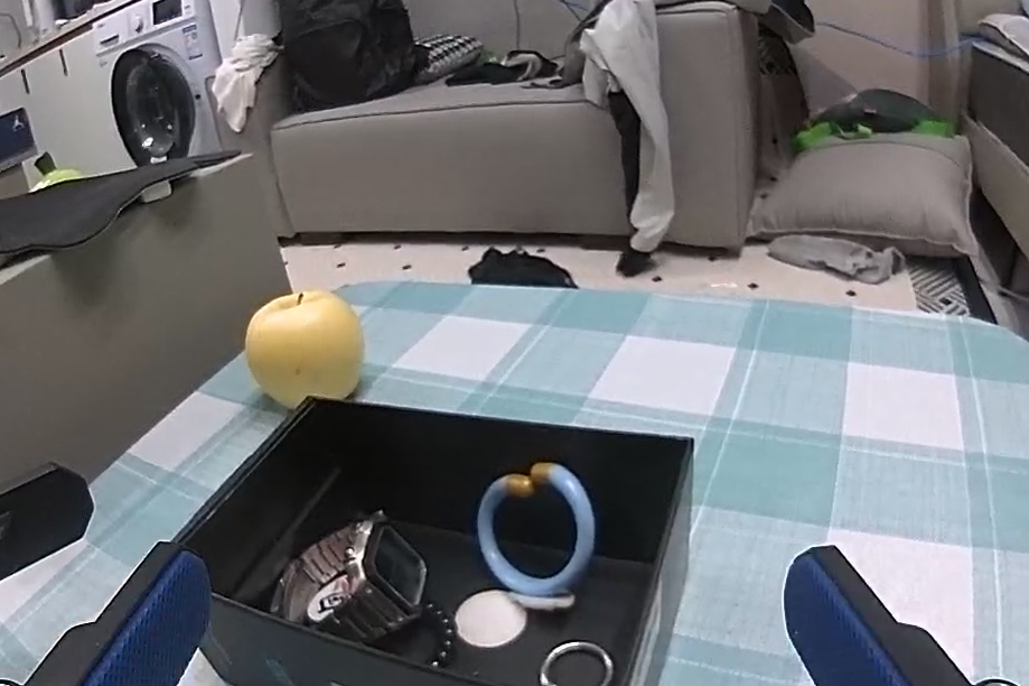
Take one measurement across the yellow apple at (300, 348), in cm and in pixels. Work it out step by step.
Real size ≈ 7.4 cm
Opposite edges: (245, 359), (363, 337)
Size in the image = √((363 − 245)² + (359 − 337)²) = 120 px
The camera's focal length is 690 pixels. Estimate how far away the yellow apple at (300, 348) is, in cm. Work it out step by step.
Distance from the camera = focal length × real size / size in the image = 690 × 7.4 / 120 = 42.5 cm
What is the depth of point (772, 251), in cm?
133.6
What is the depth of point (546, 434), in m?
0.266
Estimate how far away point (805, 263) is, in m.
1.287
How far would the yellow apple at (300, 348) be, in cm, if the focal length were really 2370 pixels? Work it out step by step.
Distance from the camera = focal length × real size / size in the image = 2370 × 7.4 / 120 = 146.2 cm
